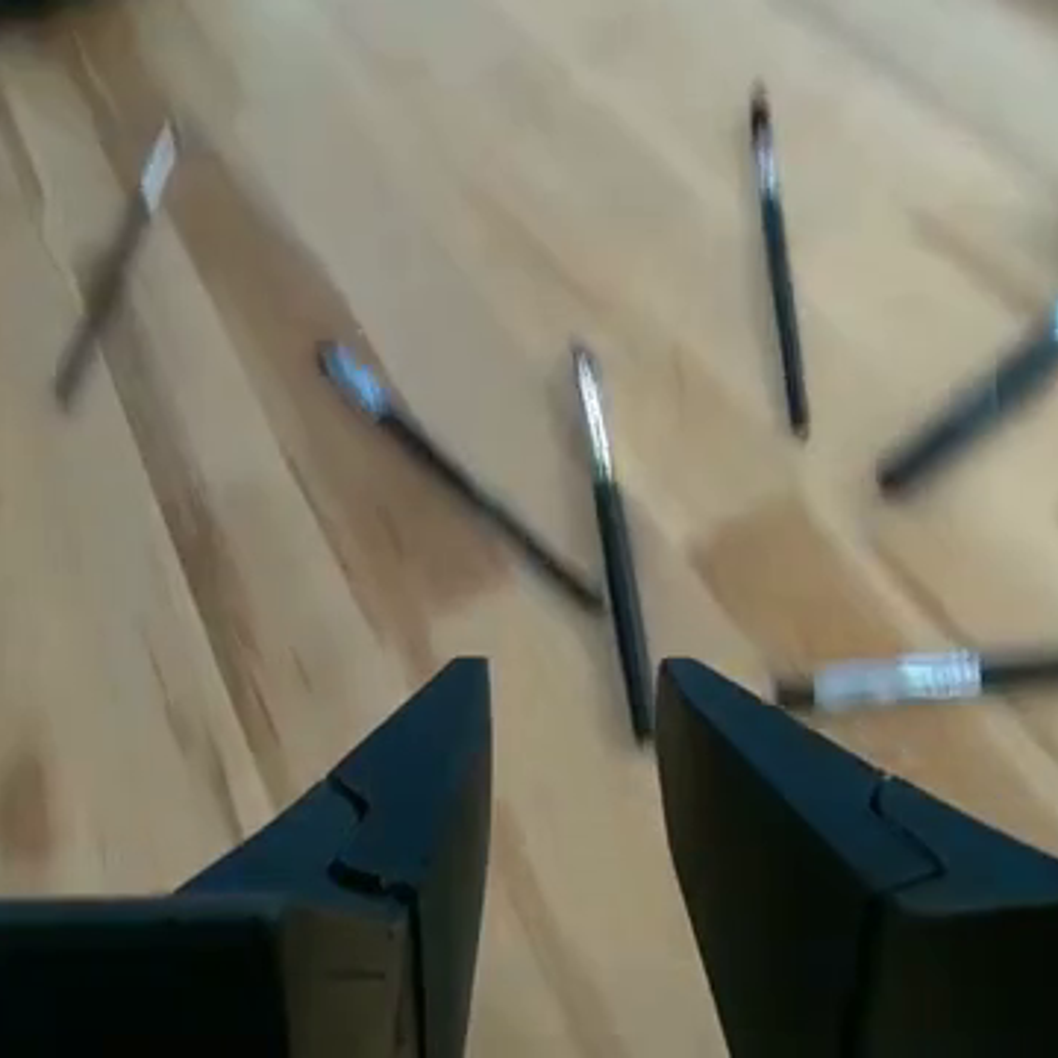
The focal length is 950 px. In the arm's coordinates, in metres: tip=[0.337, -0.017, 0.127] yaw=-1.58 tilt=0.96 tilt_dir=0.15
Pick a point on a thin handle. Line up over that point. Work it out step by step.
Thin handle: pixel (1018, 380)
Where the gripper would land: (671, 923)
Error right in the picture: about 0.115 m
Error up in the picture: about 0.143 m
Picture right, in the arm's axes = (cos(yaw), sin(yaw)) = (cos(-1.58), sin(-1.58)) = (-0.009, -1.000)
Picture up, in the arm's axes = (-sin(yaw), cos(yaw)) = (1.000, -0.009)
Move = error right * picture right + error up * picture up = 0.115 * (-0.009, -1.000) + 0.143 * (1.000, -0.009) = (0.142, -0.116) m
Goal = tip + move = (0.337, -0.017) + (0.142, -0.116) = (0.479, -0.133) m
Length of the move = sqrt(0.142^2 + (-0.116)^2) = 0.183 m
Already lined up (within 0.02 m)? 0.183 >= 0.02, so no
